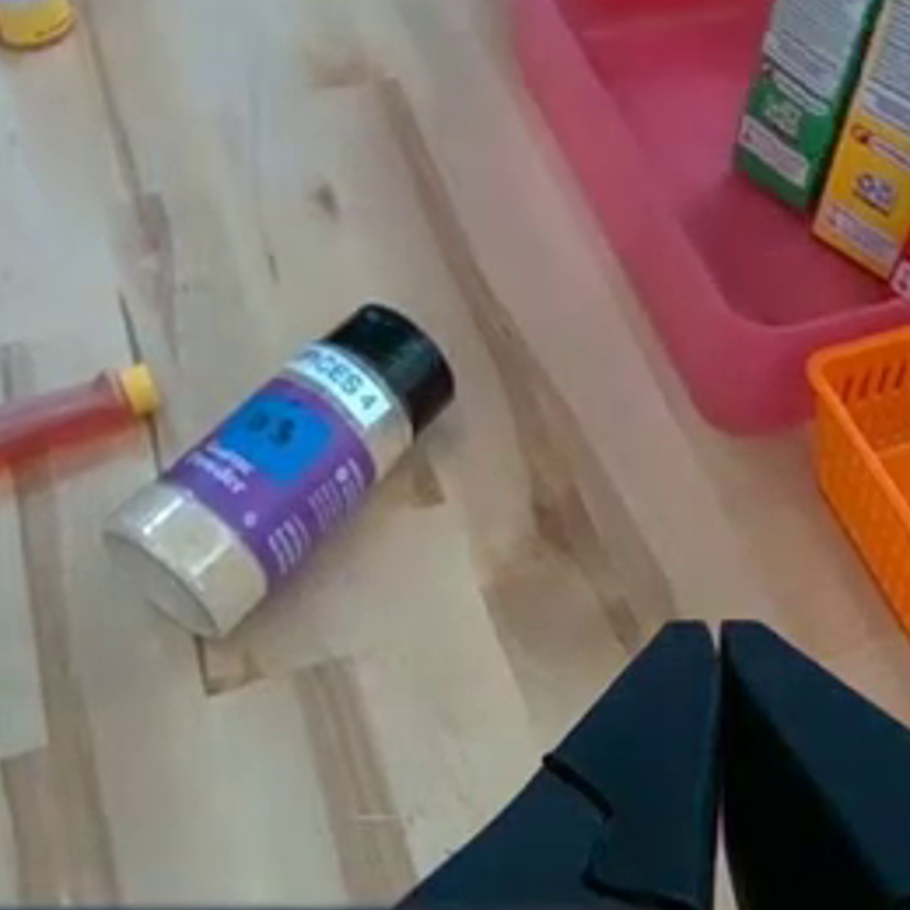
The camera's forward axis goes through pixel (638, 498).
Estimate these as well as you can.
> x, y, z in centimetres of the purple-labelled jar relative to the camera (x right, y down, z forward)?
(-11.6, 1.2, 31.7)
